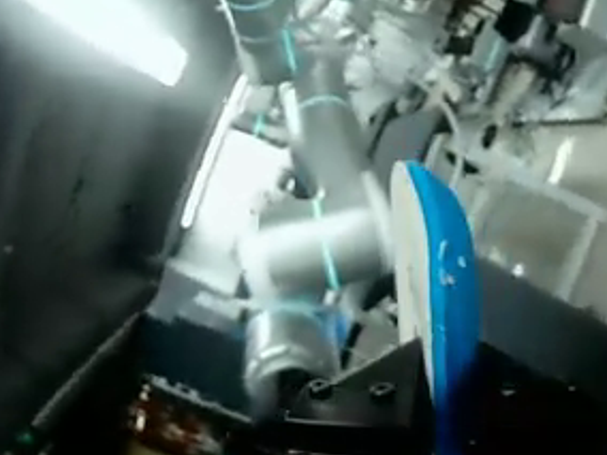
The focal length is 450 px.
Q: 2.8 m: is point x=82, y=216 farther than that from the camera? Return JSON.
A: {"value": true}
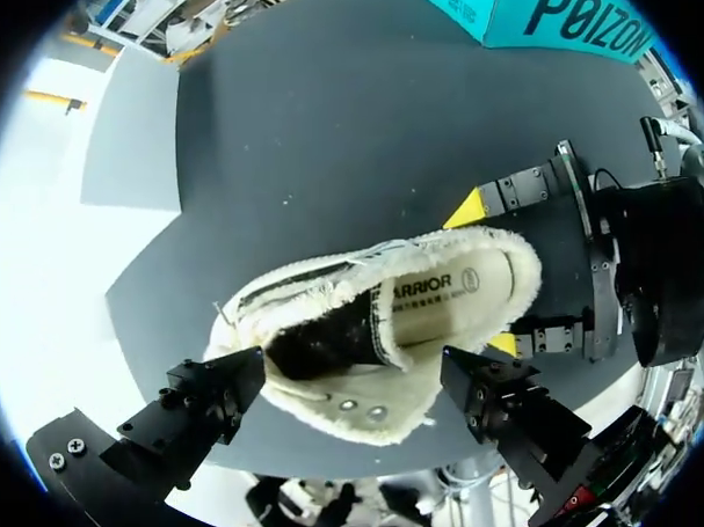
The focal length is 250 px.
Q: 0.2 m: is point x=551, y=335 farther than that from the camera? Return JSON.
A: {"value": false}
